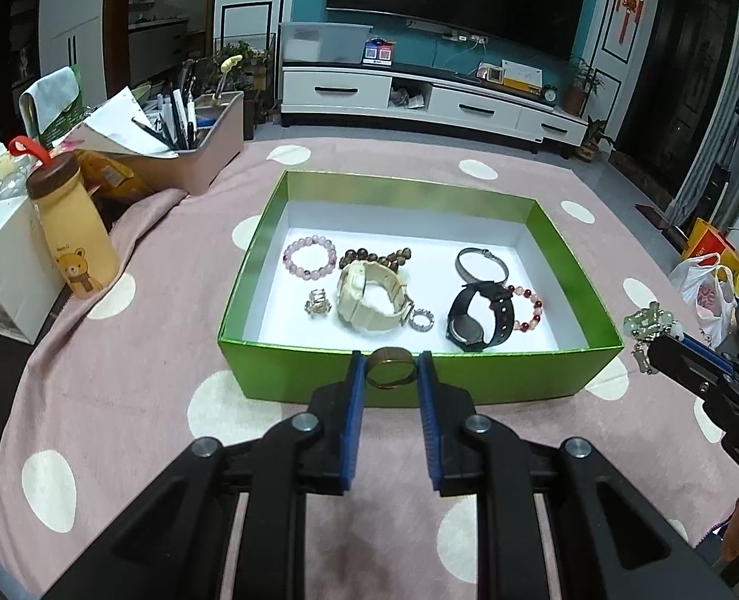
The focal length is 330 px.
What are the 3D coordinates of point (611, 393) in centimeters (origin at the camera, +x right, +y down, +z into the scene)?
(22.7, 9.5, 24.4)

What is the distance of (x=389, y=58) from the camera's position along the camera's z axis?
58.68 inches

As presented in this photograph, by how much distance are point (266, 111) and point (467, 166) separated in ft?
5.398

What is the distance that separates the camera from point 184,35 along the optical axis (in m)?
2.269

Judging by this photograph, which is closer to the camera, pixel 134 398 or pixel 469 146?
pixel 134 398

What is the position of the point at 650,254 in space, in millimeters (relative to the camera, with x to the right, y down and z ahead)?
(1480, -209, 1265)

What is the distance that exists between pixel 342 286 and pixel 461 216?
0.543ft

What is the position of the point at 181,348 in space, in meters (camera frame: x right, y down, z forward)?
(-0.156, 0.043, 0.240)

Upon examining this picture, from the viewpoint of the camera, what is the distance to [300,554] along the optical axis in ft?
0.155

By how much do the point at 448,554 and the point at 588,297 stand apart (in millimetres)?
226

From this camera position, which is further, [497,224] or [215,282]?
[497,224]

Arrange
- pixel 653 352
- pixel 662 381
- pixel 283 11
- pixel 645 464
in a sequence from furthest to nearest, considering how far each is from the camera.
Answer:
pixel 283 11 → pixel 662 381 → pixel 645 464 → pixel 653 352

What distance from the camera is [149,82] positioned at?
6.849ft

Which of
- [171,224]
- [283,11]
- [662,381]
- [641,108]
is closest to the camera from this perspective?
[662,381]

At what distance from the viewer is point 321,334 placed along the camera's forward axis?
0.266m

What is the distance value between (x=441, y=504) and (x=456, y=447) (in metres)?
0.149

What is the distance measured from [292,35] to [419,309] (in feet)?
5.729

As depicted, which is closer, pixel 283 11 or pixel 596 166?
pixel 283 11

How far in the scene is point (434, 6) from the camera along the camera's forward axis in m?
1.342

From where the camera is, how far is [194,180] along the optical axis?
0.372 meters

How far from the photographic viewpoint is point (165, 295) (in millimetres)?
273

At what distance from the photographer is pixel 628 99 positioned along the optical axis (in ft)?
5.680

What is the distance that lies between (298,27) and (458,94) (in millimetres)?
977
